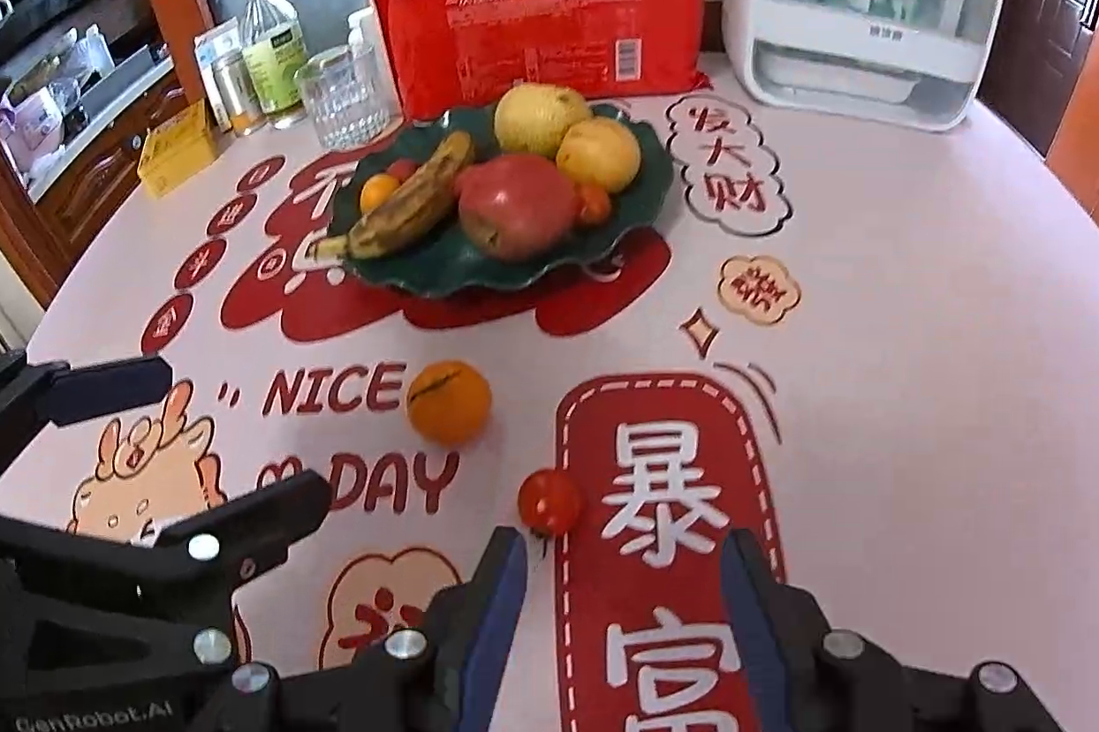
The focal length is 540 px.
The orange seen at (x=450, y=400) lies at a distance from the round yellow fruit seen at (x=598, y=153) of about nineteen centimetres.
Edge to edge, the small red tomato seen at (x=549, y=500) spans three centimetres.
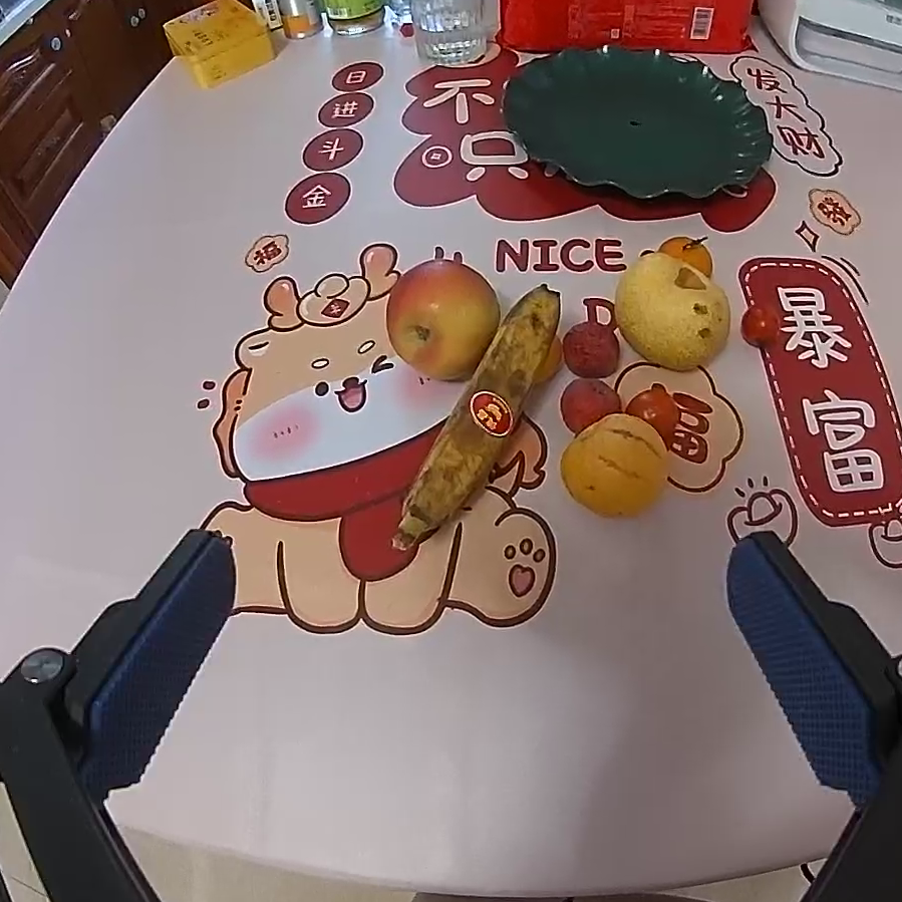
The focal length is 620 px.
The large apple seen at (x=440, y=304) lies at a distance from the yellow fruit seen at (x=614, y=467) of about thirteen centimetres.
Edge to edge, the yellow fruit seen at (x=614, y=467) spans five centimetres.
